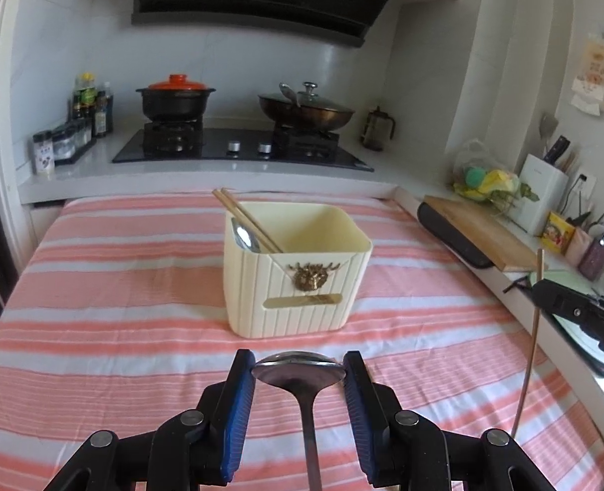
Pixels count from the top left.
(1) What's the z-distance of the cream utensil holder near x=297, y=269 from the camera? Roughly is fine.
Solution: About 33 cm
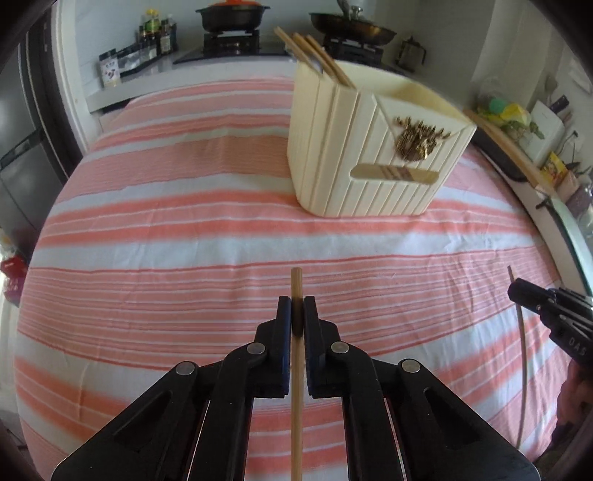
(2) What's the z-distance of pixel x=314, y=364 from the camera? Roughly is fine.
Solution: About 7 cm
